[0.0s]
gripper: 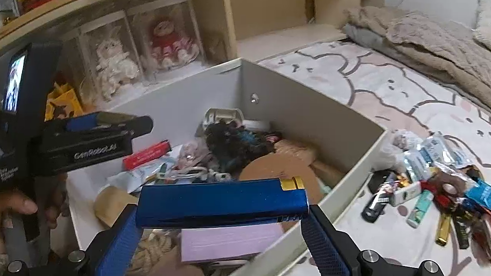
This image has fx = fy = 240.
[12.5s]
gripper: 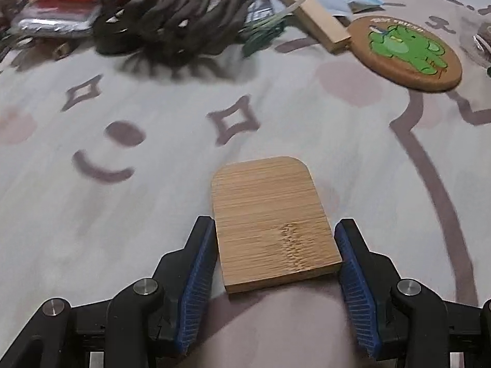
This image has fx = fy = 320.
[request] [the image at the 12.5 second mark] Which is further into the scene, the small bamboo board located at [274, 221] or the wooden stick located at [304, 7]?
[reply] The wooden stick is farther.
